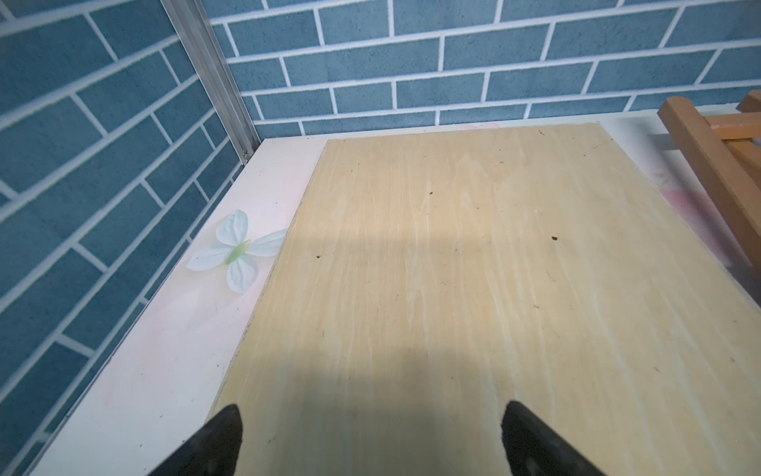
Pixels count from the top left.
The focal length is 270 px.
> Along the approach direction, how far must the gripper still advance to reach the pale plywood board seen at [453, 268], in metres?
0.109
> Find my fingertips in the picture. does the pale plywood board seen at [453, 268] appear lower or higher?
higher
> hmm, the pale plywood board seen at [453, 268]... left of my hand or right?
right
